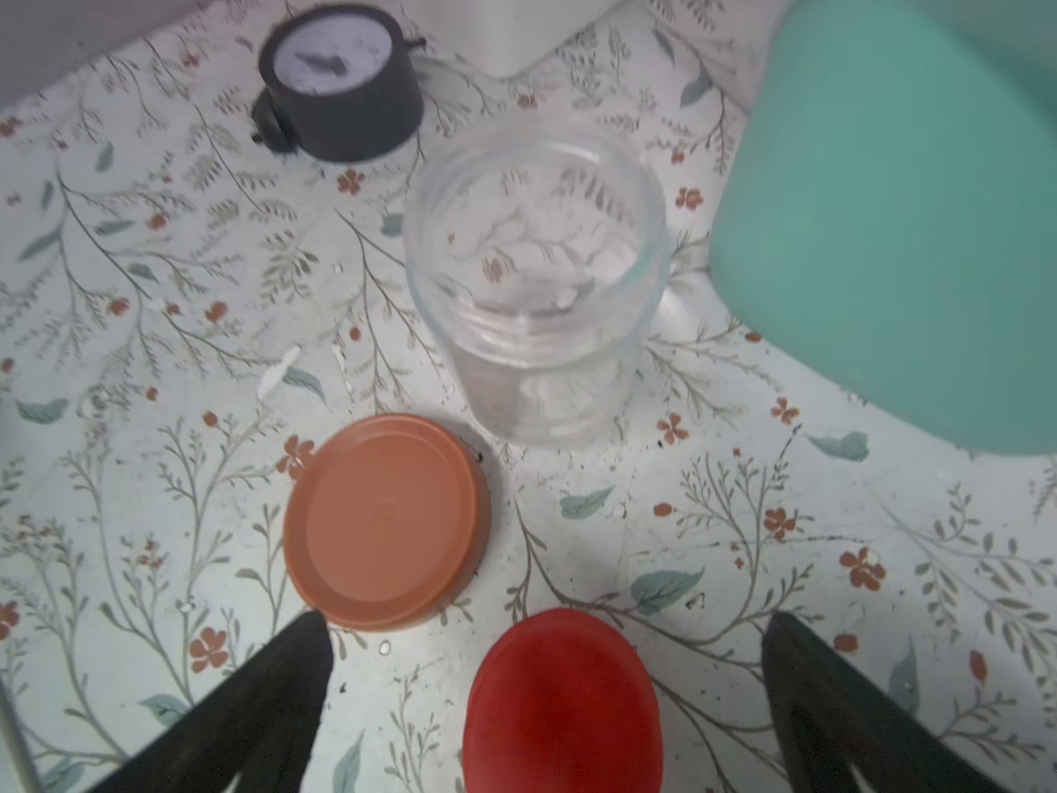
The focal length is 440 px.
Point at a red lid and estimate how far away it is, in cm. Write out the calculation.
Pixel: (564, 715)
Edge pixels: (468, 700), (657, 700)
Size in the image = 657 - 468 = 189 px
True size: about 6.3 cm
Distance from the camera = focal length * true size / size in the image = 440 * 6.3 / 189 = 14.7 cm
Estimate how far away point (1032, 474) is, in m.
0.20
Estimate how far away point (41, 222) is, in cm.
27.2
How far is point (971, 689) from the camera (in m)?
0.17
